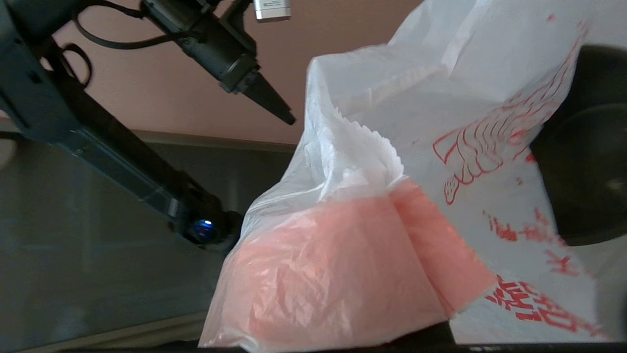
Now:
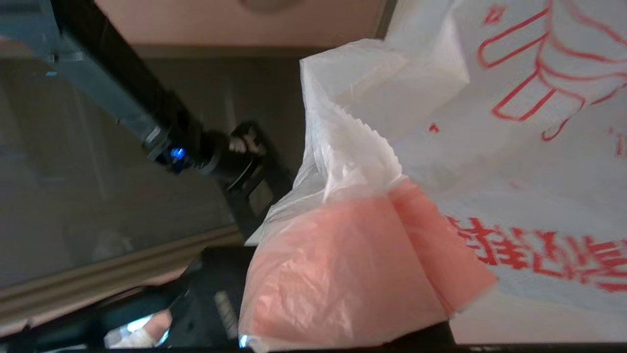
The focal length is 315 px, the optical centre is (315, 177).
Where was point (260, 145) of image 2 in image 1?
hidden
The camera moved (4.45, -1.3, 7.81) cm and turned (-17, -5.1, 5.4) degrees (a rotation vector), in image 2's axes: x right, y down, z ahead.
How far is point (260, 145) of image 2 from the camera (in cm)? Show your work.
In image 1: hidden, so can't triangulate
Depth by eye ≈ 63.7 cm
